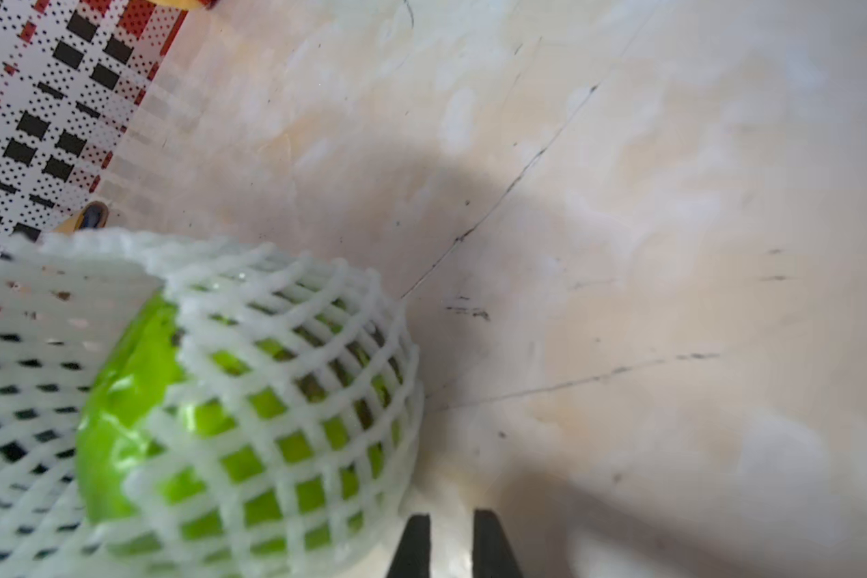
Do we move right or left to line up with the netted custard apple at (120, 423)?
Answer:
The netted custard apple at (120, 423)? left.
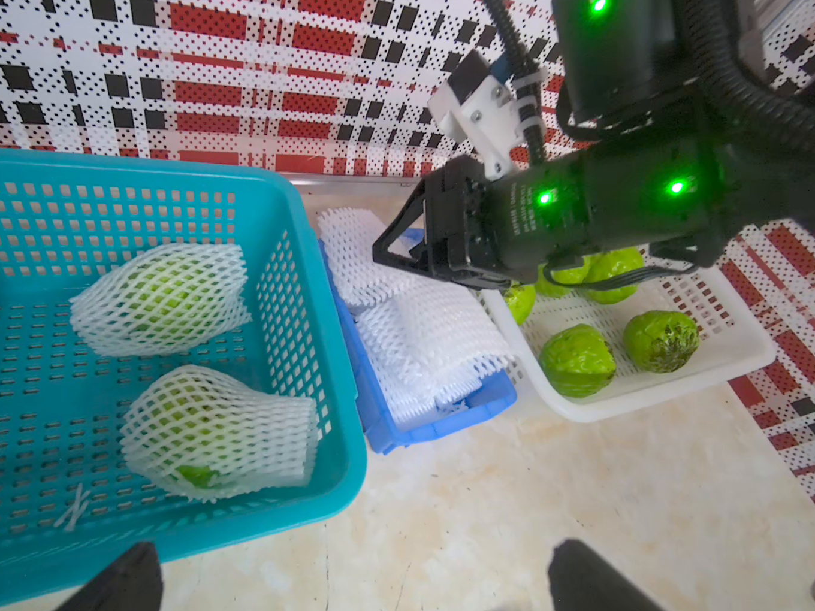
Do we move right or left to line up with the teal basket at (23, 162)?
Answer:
The teal basket at (23, 162)? left.
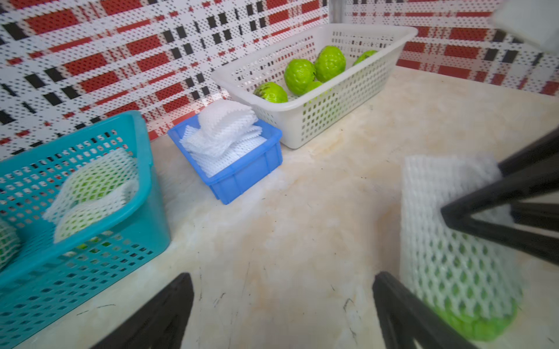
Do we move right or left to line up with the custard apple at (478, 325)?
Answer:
The custard apple at (478, 325)? right.
